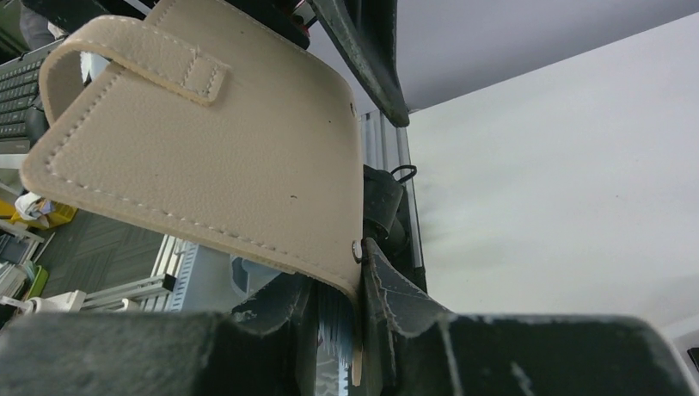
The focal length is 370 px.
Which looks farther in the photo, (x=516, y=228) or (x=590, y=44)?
(x=590, y=44)

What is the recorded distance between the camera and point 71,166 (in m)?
0.081

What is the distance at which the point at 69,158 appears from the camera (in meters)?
0.082

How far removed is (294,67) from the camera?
14.2cm

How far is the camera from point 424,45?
644 mm

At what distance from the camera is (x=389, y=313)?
0.074 metres

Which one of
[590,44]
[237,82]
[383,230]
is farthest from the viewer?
[590,44]

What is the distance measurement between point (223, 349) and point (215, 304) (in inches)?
27.04

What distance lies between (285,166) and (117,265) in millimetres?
2646

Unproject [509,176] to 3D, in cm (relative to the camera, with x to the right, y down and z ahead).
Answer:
(23.3, -3.2, 54.4)

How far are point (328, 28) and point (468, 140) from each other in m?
0.527

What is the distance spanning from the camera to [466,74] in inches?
27.10

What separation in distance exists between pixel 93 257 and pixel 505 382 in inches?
119.72

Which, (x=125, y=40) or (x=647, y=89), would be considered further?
(x=647, y=89)

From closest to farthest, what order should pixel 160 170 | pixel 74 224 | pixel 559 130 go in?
pixel 160 170, pixel 559 130, pixel 74 224

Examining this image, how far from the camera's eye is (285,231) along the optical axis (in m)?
0.103

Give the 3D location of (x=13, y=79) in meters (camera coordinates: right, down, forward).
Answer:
(-0.515, -0.181, 0.560)

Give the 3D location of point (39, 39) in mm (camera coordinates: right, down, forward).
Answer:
(-861, -440, 1017)

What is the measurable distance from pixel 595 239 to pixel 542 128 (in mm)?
194

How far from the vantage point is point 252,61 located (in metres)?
0.129

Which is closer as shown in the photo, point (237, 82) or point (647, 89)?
point (237, 82)

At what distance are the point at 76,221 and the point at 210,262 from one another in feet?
9.519

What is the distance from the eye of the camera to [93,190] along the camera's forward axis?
3.22 inches
